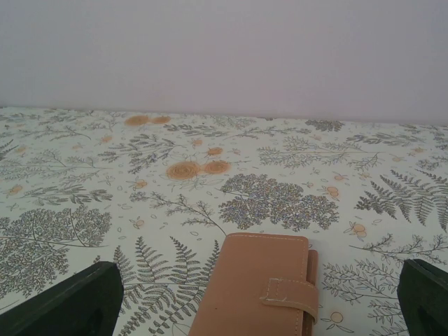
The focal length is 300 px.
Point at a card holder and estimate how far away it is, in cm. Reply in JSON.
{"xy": [260, 301], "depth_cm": 19.7}
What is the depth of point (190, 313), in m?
0.217
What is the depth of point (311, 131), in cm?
44.2
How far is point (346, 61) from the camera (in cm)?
42.3
